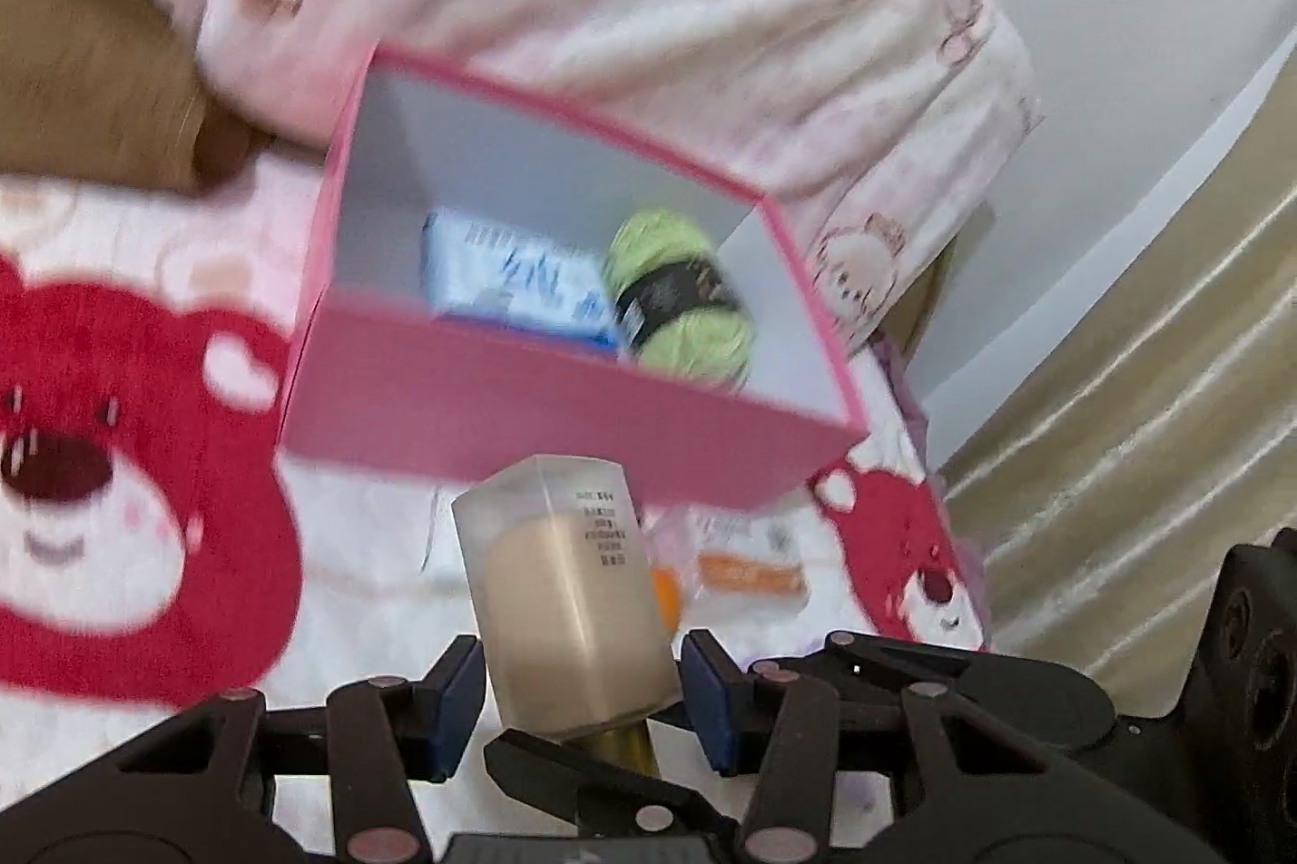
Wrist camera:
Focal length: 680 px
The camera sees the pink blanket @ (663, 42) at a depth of 35 centimeters.
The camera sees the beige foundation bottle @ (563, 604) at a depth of 15 centimeters.
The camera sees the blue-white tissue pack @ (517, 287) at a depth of 39 centimeters.
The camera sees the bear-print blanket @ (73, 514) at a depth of 22 centimeters.
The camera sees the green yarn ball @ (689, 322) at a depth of 39 centimeters.
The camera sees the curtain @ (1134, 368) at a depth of 60 centimeters.
